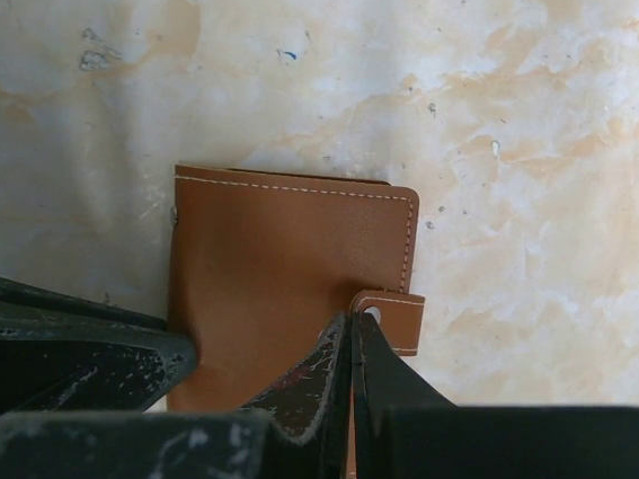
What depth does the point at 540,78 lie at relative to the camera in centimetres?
18.3

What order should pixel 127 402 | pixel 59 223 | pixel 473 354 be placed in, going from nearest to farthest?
pixel 127 402
pixel 59 223
pixel 473 354

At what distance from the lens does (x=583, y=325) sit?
206 mm

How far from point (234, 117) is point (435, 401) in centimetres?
11.7

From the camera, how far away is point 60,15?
149 millimetres

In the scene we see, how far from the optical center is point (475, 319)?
0.19m

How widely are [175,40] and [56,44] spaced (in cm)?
3.3

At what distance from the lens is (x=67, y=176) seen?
0.513 feet

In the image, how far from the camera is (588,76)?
18.7 cm

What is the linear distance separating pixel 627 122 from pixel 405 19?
106 millimetres

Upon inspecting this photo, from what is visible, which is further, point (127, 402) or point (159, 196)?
point (159, 196)

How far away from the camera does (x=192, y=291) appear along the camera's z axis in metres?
0.16

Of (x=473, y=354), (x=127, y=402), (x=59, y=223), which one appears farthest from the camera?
(x=473, y=354)

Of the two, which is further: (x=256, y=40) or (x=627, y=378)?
(x=627, y=378)

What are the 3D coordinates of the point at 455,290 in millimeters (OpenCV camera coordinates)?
(54, 20, 190)

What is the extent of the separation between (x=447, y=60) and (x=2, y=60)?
0.457ft

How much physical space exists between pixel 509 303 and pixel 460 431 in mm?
179

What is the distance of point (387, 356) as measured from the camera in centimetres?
10.4

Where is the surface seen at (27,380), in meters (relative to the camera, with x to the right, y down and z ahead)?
(-0.060, 0.029, 0.105)

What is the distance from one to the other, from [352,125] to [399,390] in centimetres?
10.9

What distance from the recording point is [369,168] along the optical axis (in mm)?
175

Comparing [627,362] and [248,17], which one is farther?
[627,362]

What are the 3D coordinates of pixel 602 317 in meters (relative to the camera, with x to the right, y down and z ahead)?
(0.128, 0.035, 0.207)
